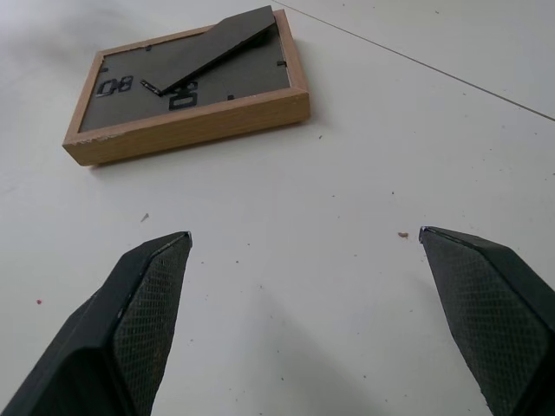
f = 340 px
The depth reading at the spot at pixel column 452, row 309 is 3.4 inches.
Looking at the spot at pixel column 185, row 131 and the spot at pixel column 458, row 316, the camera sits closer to the spot at pixel column 458, row 316.
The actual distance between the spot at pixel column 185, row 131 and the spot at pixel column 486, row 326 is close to 7.2 inches.
